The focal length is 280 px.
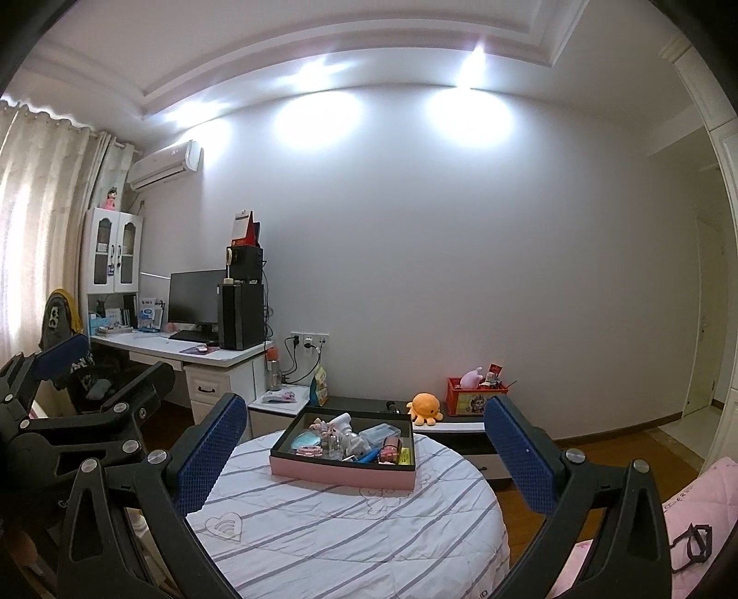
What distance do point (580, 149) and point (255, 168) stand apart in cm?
241.2

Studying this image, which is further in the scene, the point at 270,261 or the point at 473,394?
the point at 270,261

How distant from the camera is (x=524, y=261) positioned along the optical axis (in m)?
1.52

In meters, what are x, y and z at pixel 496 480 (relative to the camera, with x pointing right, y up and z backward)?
(0.740, -0.914, -1.257)

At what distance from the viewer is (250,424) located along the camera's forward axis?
1421 mm

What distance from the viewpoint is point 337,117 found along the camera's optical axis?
5.286 feet

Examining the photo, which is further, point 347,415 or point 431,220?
point 431,220

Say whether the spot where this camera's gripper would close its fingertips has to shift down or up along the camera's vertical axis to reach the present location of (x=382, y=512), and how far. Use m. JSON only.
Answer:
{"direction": "down", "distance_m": 0.288}

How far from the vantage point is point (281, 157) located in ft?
5.52

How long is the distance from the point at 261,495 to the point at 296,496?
64 millimetres

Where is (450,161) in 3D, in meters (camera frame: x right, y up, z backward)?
(0.547, 0.964, -1.534)

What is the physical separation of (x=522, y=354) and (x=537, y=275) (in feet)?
1.63

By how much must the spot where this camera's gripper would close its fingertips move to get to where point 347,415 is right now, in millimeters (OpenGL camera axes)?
(-38, -205, -534)

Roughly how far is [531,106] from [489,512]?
239.3cm

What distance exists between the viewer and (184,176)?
1814mm

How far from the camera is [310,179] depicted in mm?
1663

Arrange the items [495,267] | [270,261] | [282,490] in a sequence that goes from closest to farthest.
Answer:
[282,490] → [495,267] → [270,261]

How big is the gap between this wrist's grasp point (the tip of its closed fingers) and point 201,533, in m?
0.41

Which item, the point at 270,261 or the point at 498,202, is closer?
the point at 498,202

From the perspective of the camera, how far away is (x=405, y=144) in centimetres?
156.4

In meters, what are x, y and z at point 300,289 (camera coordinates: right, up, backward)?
(-0.380, 0.164, -1.716)

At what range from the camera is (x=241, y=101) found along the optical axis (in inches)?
64.15

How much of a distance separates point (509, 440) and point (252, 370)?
1571 millimetres

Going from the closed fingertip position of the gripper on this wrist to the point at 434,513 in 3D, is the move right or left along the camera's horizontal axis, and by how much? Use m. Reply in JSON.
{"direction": "right", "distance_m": 0.117}

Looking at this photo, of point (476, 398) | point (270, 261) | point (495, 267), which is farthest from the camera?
point (270, 261)

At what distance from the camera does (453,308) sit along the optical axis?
5.244ft

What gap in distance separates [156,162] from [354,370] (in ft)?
7.73
